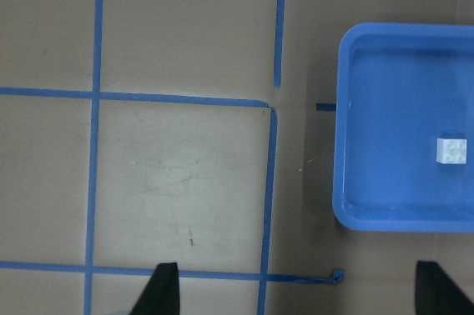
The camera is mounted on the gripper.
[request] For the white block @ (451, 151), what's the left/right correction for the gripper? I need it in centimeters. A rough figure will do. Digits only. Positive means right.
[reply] +23
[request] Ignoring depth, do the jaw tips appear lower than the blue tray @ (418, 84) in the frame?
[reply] yes
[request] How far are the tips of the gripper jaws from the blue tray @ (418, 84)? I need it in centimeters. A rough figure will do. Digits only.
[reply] 44
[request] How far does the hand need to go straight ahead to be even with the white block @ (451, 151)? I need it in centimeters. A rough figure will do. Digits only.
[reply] 36
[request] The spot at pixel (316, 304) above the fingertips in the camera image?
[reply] no
